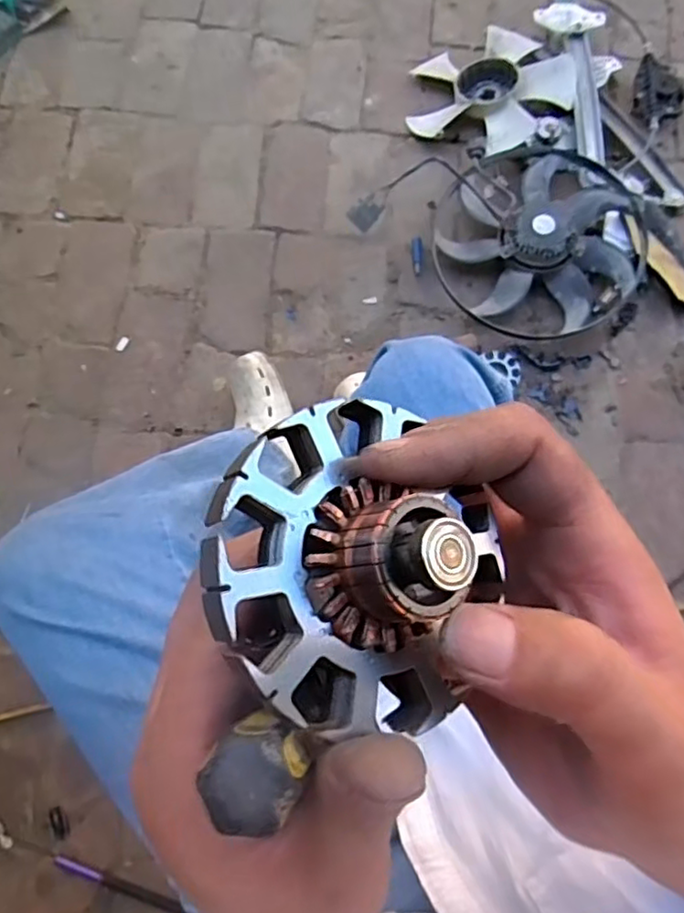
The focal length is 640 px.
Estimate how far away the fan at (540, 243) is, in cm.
106.2
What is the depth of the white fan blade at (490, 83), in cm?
117.2
